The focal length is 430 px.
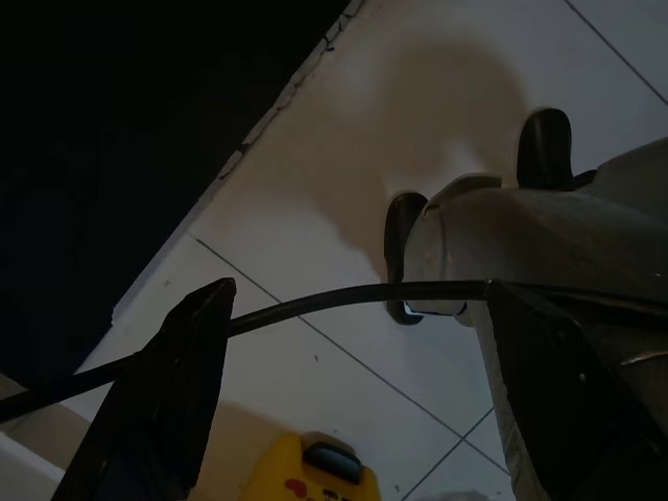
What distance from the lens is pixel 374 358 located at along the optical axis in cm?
63.9

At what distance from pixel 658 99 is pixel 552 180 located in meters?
0.210

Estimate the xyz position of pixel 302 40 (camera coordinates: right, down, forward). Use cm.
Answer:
(-4.3, -27.0, 55.3)

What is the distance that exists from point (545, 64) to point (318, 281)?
0.443m

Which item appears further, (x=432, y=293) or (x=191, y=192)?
(x=191, y=192)

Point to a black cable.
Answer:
[343, 296]

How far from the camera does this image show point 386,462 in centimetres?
66.6

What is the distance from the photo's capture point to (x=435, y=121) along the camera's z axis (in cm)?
58.5

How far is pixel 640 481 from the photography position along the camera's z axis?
6.1 centimetres

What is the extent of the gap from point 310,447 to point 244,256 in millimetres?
321

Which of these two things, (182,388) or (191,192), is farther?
(191,192)

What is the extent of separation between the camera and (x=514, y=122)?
59.2 cm

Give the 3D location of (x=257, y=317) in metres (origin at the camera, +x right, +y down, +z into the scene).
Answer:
(-0.028, 0.027, 0.152)

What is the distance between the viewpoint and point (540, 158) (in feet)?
1.862

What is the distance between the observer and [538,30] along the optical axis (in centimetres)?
57.4

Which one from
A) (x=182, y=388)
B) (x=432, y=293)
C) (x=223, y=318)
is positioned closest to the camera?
(x=182, y=388)

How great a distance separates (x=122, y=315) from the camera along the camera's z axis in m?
0.606

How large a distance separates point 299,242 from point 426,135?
0.235m
